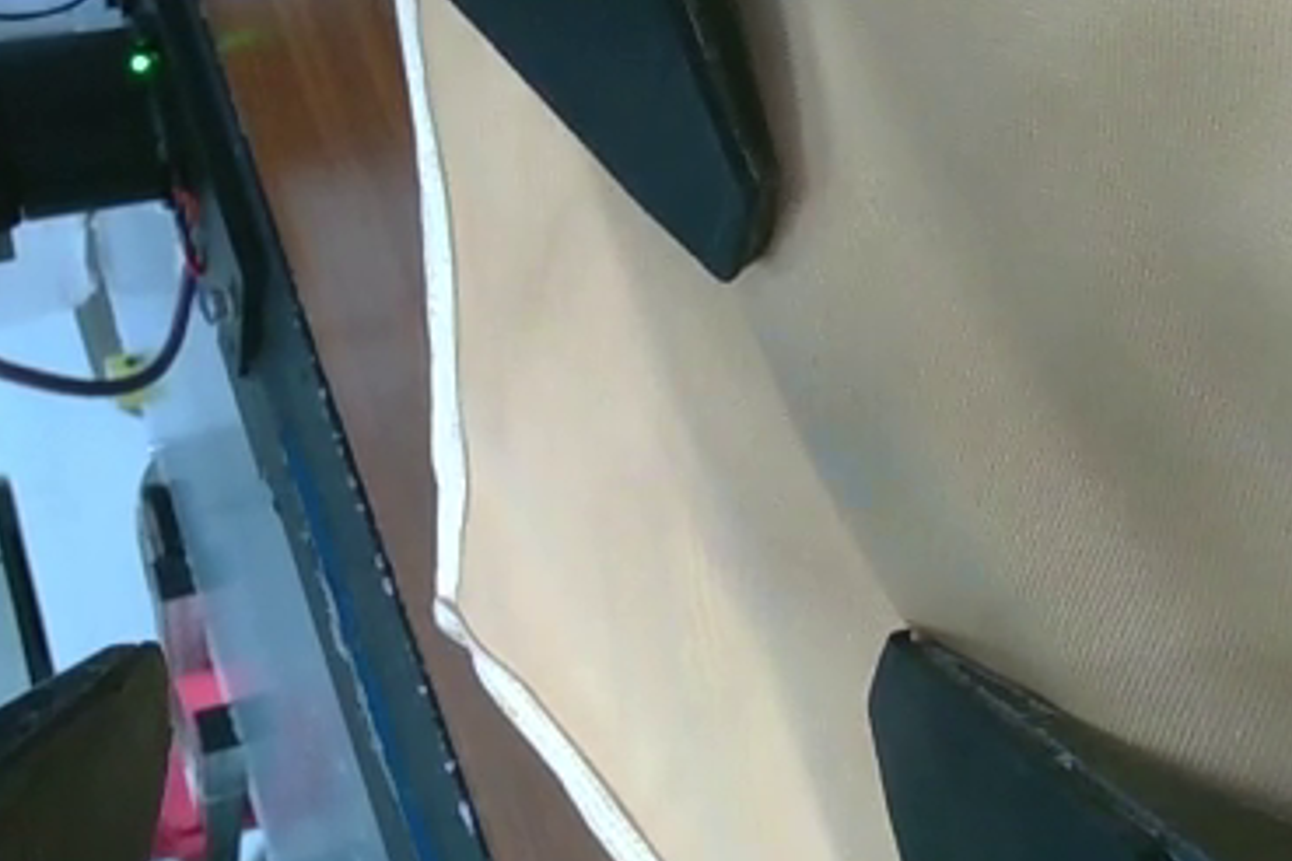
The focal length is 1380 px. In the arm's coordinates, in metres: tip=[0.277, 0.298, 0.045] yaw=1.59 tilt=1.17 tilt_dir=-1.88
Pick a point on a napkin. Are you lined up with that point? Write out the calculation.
Napkin: pixel (1139, 166)
Going straight down, the gripper lands at: (817, 581)
Gap right in the image: about 0.034 m
Gap up in the image: about 0.061 m
Image right, in the arm's axes = (cos(yaw), sin(yaw)) = (cos(1.59), sin(1.59)) = (-0.019, 1.000)
Image up, in the arm's axes = (-sin(yaw), cos(yaw)) = (-1.000, -0.019)
Move = gap right * image right + gap up * image up = 0.034 * (-0.019, 1.000) + 0.061 * (-1.000, -0.019) = (-0.062, 0.033) m
Goal = tip + move = (0.277, 0.298) + (-0.062, 0.033) = (0.215, 0.331) m
Length of the move = sqrt((-0.062)^2 + 0.033^2) = 0.070 m
Lined up (within 0.02 m)? 0.070 >= 0.02, so no
